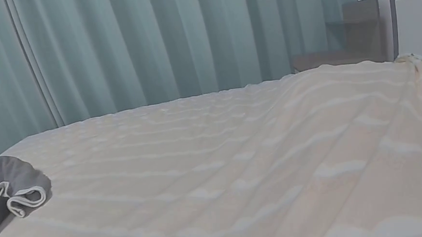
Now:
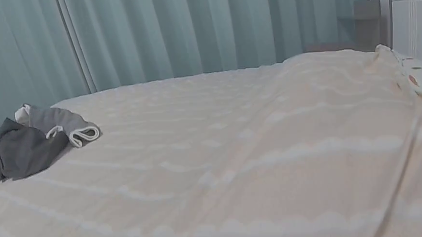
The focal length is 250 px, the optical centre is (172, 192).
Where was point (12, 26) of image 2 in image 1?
out of view
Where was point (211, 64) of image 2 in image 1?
[188, 86]
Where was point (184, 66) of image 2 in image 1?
[158, 89]
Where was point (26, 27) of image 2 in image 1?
out of view
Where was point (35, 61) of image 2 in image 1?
out of view
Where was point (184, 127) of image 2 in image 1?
[155, 191]
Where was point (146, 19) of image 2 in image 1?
[111, 40]
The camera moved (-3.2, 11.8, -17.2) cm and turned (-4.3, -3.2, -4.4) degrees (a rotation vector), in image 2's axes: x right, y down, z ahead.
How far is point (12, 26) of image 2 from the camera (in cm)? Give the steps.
In image 1: out of view, so can't triangulate
Depth by eye ≈ 151.2 cm
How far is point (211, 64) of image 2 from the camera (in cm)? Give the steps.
In image 1: (188, 86)
Lens distortion: too large to triangulate
Depth by eye ≈ 134.0 cm
